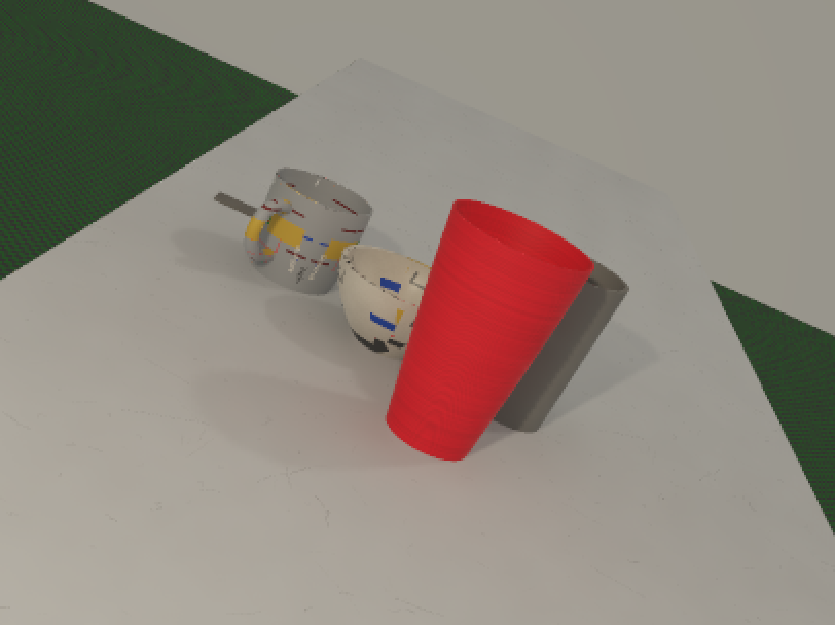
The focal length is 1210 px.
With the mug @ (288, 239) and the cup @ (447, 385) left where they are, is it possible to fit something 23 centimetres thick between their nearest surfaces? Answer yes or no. No.
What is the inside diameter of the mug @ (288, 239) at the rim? Approx. 7 centimetres.
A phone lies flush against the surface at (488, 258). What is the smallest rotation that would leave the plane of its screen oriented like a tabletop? Approx. 85 deg.
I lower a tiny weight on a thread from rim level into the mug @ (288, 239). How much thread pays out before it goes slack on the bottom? Approx. 7 centimetres.
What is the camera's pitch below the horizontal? Approx. 18 deg.
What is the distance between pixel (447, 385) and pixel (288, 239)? Approx. 21 centimetres.
